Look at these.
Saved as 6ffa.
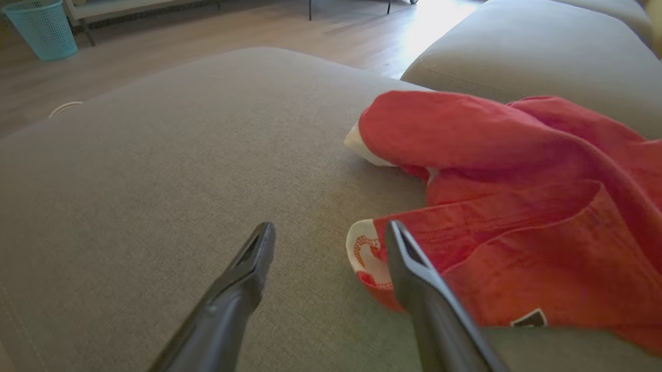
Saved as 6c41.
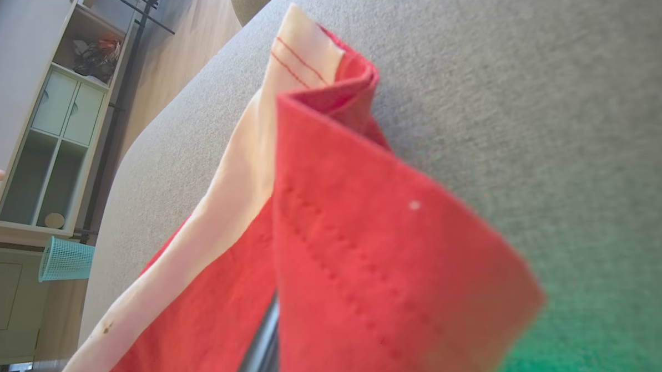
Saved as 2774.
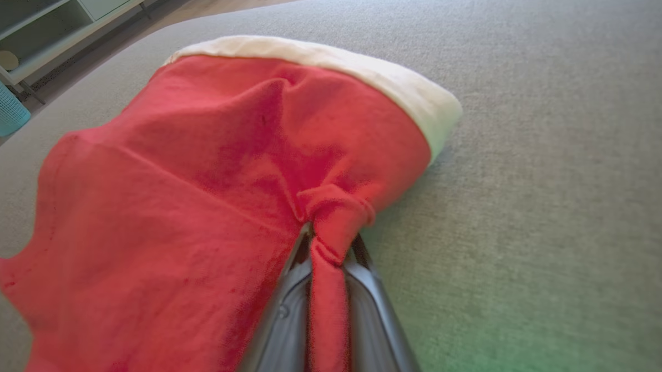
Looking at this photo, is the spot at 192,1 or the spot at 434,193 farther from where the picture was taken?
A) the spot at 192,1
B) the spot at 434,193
A) the spot at 192,1
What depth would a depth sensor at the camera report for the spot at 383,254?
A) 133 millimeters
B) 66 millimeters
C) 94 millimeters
C) 94 millimeters
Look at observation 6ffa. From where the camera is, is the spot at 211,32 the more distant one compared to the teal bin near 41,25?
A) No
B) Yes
B) Yes
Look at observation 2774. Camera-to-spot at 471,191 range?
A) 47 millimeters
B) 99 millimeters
B) 99 millimeters
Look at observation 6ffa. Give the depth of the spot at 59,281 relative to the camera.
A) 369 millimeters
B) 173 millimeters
B) 173 millimeters
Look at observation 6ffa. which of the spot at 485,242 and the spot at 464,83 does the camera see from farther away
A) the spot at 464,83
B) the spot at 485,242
A) the spot at 464,83
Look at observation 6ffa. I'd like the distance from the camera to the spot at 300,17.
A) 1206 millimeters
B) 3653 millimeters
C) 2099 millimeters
C) 2099 millimeters
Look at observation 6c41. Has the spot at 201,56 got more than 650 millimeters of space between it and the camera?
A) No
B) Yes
B) Yes
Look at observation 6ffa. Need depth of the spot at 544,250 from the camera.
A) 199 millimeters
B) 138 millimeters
B) 138 millimeters
